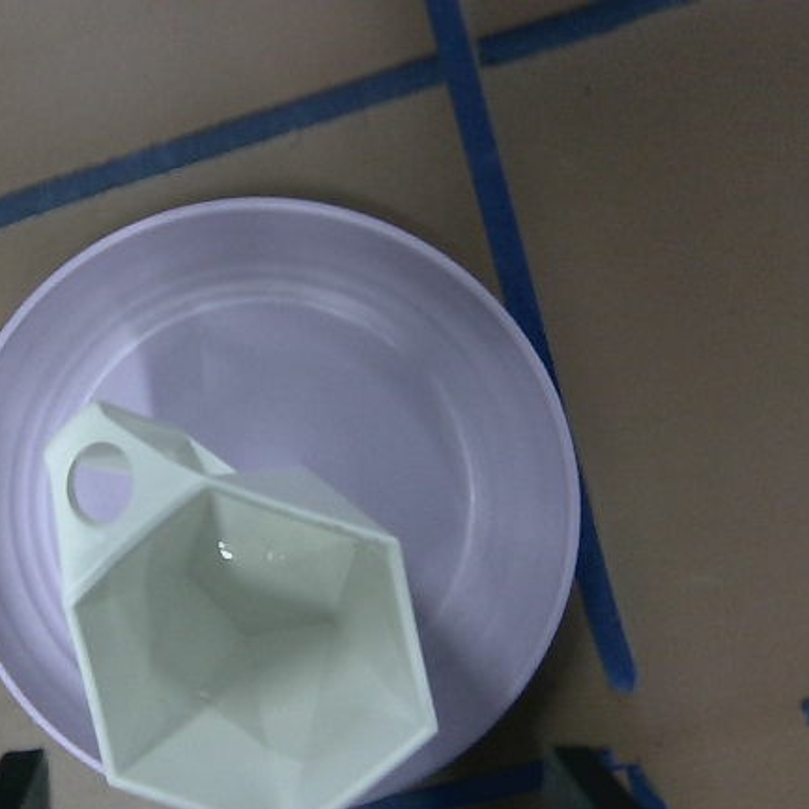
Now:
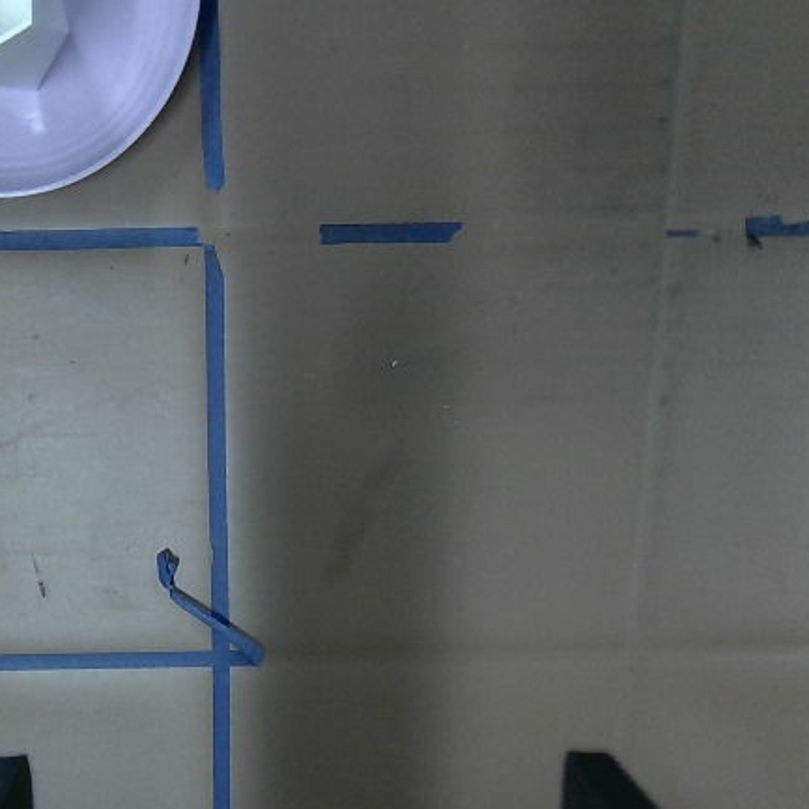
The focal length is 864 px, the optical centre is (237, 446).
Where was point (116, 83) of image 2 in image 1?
[454, 595]
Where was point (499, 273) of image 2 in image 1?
out of view
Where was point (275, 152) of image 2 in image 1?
[711, 624]
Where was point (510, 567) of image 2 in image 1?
out of view
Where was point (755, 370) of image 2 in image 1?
out of view
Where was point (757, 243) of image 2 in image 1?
out of view
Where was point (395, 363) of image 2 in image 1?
out of view
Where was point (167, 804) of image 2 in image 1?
out of view
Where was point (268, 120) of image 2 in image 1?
[689, 583]
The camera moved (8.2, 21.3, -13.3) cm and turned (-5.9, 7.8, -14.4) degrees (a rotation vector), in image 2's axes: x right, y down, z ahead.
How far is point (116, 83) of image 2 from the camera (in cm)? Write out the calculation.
In image 1: (454, 595)
Lens distortion: small
Corrected for the turn = (454, 595) rotated by (5.9, -7.8, 14.4) degrees = (300, 536)
Disparity in y = 536 − 83 = 453 px
Pixels from centre = 536 − 446 = 90 px
Depth = (focal length × move down − pixels from centre × move ahead) / disparity = (864 × 21.3 − 90 × (-13.3)) / 453 = (18403.2 − (-1197)) / 453 = 19600.2 / 453 = 43.3 cm
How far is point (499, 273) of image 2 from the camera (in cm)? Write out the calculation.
In image 1: out of view, so can't triangulate
Estimated depth ≈ 46.0 cm
